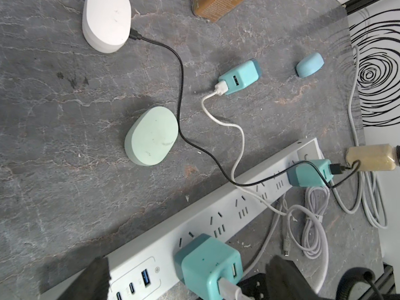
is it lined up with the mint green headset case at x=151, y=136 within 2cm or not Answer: no
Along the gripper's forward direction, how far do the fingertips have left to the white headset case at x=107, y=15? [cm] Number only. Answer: 16.6
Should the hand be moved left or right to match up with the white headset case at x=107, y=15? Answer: left
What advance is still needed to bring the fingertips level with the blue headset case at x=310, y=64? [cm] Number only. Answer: 37.6
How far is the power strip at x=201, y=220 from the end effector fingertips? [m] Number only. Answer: 0.141
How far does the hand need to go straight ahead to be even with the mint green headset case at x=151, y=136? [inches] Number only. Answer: 5.1
